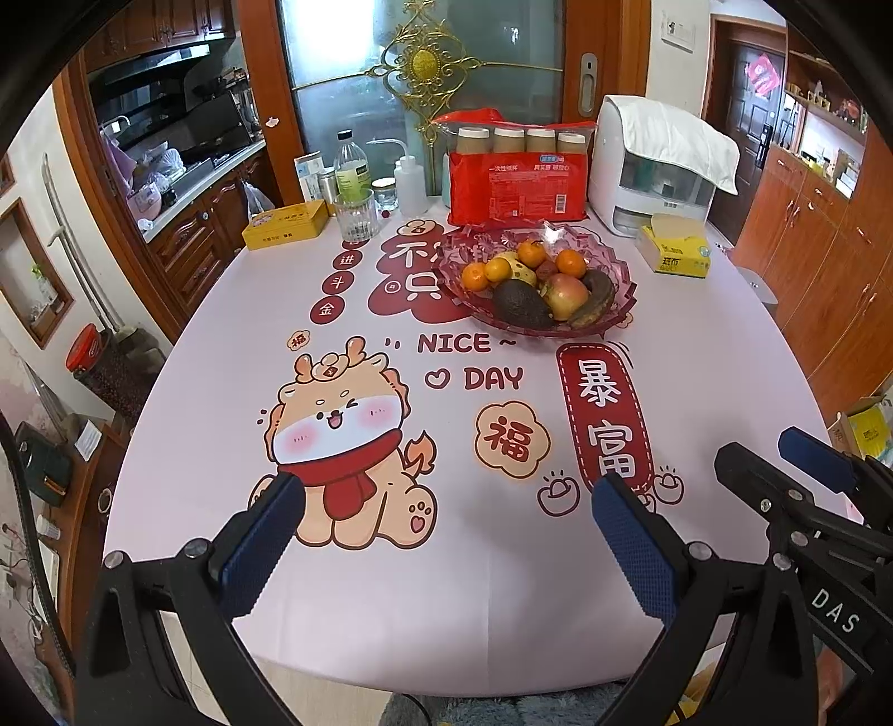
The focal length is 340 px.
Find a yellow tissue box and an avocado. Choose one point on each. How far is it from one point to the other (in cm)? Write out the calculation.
Yellow tissue box: pixel (676, 246), depth: about 49.4 cm
Avocado: pixel (522, 305), depth: about 39.7 cm
Offset across the image: about 36.9 cm
Depth offset = 49.4 - 39.7 = 9.7 cm
Straight-line distance = sqrt(offset across the image^2 + depth offset^2) = sqrt(36.9^2 + 9.7^2) = 38.2 cm
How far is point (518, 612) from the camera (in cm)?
24.9
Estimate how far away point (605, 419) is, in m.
0.361
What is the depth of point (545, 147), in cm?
51.4
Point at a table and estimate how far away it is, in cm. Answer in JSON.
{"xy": [698, 363], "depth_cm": 40.0}
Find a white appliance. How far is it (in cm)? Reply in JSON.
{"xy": [653, 179], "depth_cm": 48.5}
